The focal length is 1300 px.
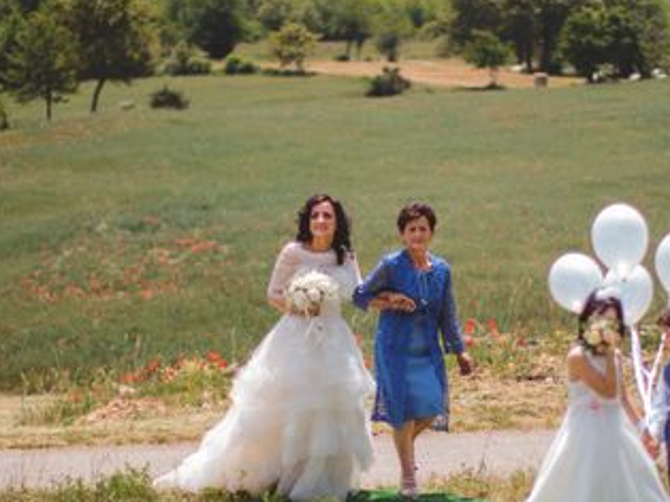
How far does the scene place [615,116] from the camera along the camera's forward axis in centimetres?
6448

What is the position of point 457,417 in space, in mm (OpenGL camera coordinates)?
(1521, -2063, -16018)

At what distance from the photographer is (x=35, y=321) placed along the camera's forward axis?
31661 millimetres

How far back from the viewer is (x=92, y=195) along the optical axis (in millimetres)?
48254

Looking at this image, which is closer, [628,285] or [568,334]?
[628,285]

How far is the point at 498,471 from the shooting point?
1305 cm

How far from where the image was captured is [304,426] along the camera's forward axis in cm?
1153

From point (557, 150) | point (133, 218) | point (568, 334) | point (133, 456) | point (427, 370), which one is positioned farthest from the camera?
point (557, 150)

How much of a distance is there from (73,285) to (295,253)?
2365 centimetres

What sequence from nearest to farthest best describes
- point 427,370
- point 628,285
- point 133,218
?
1. point 628,285
2. point 427,370
3. point 133,218

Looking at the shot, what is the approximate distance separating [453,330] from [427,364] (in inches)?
15.4

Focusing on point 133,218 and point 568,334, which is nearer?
point 568,334

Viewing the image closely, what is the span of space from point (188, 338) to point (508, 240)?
1228 cm

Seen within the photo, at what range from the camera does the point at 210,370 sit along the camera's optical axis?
20.6 m

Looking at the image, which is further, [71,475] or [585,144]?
[585,144]

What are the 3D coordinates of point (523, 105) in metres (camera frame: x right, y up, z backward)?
(10.46, 8.03, -71.55)

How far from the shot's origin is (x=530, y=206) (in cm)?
4176

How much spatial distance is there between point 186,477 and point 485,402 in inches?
237

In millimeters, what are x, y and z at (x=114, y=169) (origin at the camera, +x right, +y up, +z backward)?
(-9077, 3335, -54003)

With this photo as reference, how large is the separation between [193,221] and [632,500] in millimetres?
33655

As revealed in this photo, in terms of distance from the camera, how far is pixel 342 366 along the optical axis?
11.6 meters

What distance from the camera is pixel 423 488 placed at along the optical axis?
40.6 ft

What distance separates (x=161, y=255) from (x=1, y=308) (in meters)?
5.17
